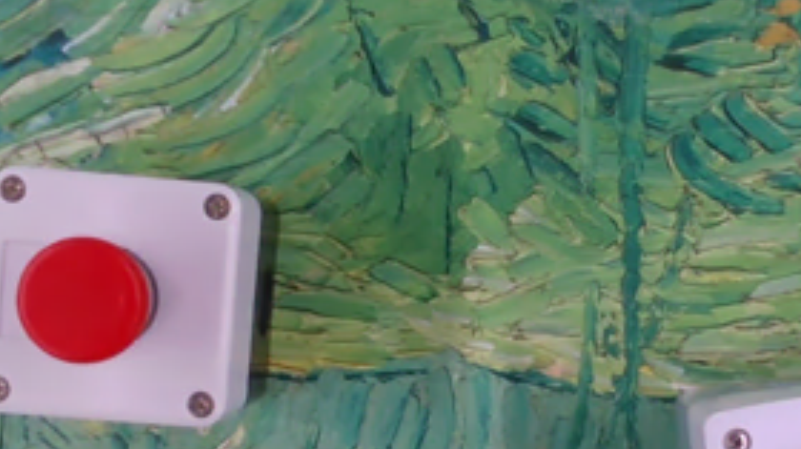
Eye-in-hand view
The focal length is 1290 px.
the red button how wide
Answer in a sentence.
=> The span of the red button from edge to edge is 3.6 centimeters.
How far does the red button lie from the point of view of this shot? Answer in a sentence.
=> The distance from the camera to the red button is 35.6 centimeters.
